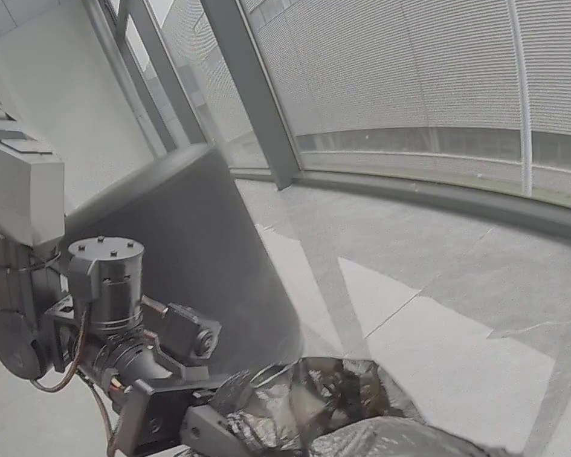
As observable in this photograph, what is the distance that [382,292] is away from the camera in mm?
720

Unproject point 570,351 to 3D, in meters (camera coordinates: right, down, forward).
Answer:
(0.490, 0.183, 0.379)

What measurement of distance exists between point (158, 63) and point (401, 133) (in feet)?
7.596

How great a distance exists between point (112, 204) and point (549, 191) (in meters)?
0.950

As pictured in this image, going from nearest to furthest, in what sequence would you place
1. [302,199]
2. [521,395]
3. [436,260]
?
1. [521,395]
2. [436,260]
3. [302,199]

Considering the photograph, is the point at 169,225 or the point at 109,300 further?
the point at 169,225

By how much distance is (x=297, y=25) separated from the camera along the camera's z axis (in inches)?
45.95

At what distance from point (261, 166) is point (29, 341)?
202.7cm

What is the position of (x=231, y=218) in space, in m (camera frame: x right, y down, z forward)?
(-0.079, -0.016, 0.469)

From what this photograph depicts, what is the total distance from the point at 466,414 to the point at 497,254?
0.458 m

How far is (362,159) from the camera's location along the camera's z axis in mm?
1301

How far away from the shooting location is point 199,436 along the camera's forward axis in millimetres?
173

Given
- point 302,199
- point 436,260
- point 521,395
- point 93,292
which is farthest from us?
point 302,199

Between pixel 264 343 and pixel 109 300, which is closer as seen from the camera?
pixel 109 300

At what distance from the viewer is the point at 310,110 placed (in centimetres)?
141.0

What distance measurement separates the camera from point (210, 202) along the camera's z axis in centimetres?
43.8

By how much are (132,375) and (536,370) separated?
571 millimetres

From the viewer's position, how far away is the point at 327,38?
1088 mm

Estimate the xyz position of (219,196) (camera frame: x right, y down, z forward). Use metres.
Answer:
(-0.094, -0.047, 0.456)

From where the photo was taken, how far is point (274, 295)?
521mm

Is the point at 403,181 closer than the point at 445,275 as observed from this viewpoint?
No

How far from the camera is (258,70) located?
4.969 ft

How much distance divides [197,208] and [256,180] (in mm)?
1814
